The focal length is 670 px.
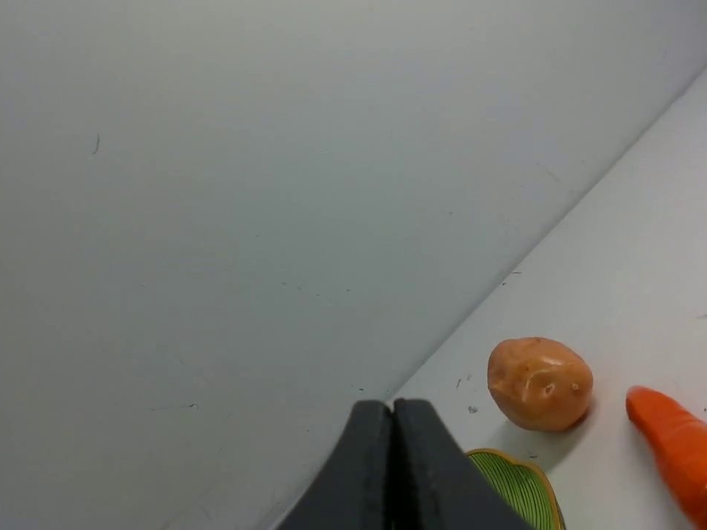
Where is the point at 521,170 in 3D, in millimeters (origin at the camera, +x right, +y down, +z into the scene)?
(181, -102, 718)

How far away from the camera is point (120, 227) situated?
2.195ft

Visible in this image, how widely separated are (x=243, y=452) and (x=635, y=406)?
0.50m

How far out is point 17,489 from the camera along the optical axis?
0.74 metres

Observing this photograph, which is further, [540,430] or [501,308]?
[501,308]

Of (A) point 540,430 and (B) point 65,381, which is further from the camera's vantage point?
(B) point 65,381

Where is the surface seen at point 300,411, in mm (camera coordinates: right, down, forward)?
(-61, 169, 766)

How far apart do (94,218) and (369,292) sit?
0.950ft

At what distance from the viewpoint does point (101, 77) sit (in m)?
0.63

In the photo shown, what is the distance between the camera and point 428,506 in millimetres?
80

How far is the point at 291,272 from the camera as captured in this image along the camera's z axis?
2.344 ft

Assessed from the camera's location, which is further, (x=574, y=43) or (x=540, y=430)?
(x=574, y=43)

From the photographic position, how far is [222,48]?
25.01 inches

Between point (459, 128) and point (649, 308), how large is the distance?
0.958ft

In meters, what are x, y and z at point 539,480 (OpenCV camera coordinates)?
(0.107, 0.124, 0.382)

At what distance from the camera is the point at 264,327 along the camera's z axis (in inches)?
28.64

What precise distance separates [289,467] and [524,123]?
1.548ft

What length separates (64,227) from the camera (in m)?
0.66

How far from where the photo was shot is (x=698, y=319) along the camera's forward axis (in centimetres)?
43.2

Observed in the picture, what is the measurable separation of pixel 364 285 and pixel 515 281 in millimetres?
167

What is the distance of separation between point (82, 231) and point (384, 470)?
63.6 cm
